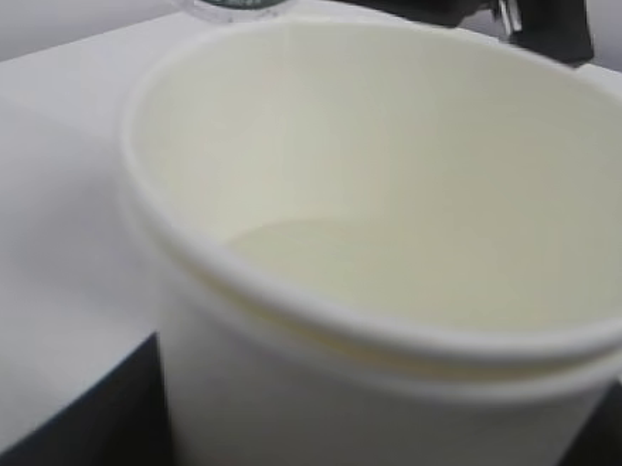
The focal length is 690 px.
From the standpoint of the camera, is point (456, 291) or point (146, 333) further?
point (146, 333)

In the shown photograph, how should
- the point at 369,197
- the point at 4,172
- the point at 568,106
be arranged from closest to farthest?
the point at 568,106 → the point at 369,197 → the point at 4,172

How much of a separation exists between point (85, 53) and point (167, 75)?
0.416 m

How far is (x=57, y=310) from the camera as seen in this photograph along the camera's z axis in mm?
253

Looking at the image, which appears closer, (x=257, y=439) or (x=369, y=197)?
(x=257, y=439)

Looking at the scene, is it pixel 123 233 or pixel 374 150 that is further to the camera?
pixel 123 233

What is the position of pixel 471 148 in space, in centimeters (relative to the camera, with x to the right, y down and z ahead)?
(2.8, -1.5, 11.8)

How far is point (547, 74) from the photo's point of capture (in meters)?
0.108

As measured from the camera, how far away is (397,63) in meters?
0.116

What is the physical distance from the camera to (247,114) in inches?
4.27

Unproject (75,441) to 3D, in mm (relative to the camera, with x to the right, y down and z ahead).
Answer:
(-27, 24, 86)

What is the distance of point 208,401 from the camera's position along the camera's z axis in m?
0.079

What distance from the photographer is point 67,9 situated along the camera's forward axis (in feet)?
1.592

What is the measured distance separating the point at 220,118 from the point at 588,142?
0.056 metres

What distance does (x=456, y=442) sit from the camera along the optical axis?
70 mm

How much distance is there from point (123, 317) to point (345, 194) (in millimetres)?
150

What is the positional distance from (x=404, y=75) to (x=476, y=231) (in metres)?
0.031

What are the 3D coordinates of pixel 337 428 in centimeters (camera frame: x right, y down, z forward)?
(0.3, 1.9, 6.9)

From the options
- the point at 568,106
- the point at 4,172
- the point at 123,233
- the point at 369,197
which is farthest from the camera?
the point at 4,172

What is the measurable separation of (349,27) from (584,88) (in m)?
0.038

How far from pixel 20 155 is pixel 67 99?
73 millimetres

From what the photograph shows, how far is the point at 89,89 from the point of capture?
1.378 feet

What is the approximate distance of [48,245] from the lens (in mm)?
285
